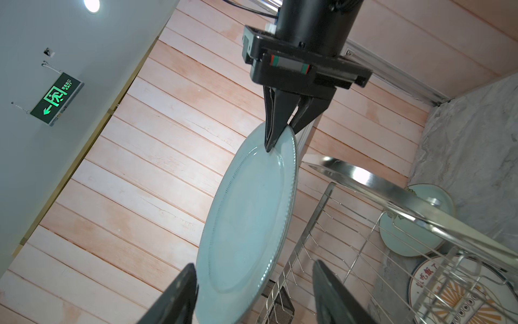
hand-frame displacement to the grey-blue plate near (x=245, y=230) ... 0.3 inches left / 2.6 inches down / 3.7 inches forward
